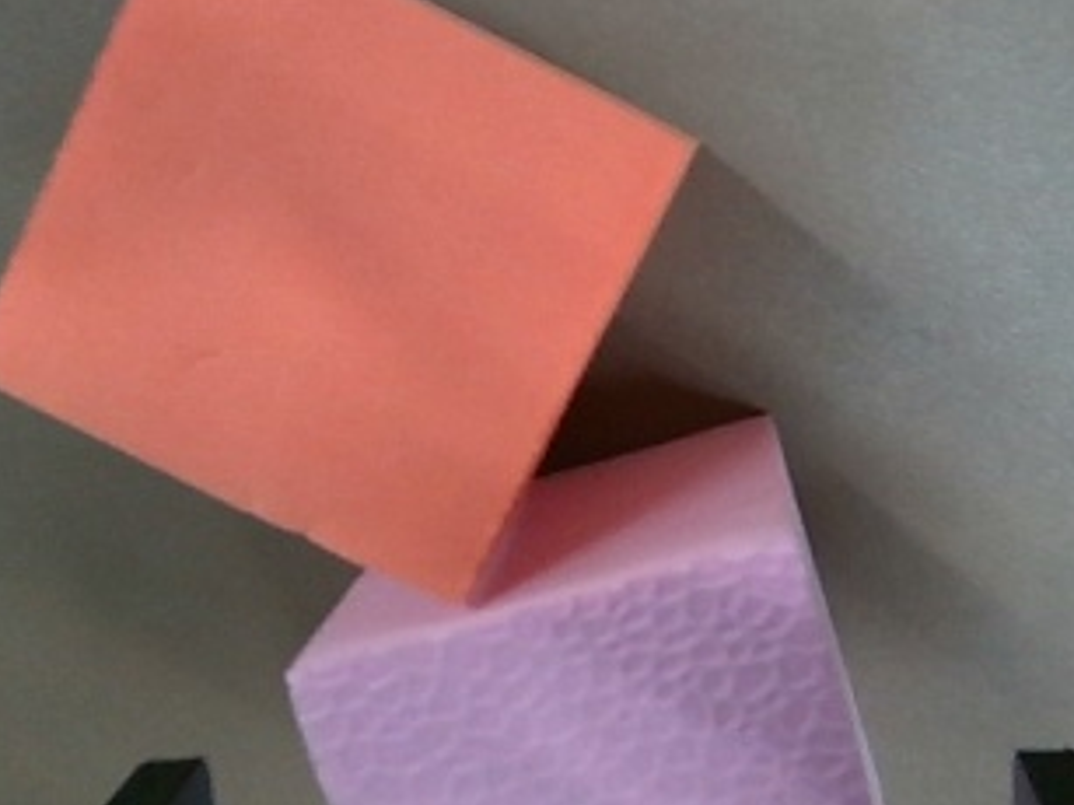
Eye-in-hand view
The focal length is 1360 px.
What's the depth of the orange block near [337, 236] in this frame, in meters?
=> roughly 0.146 m
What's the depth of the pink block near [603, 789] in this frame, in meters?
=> roughly 0.147 m
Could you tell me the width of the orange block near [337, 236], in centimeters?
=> roughly 6.1 cm
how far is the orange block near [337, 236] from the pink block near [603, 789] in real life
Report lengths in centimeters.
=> roughly 6.6 cm
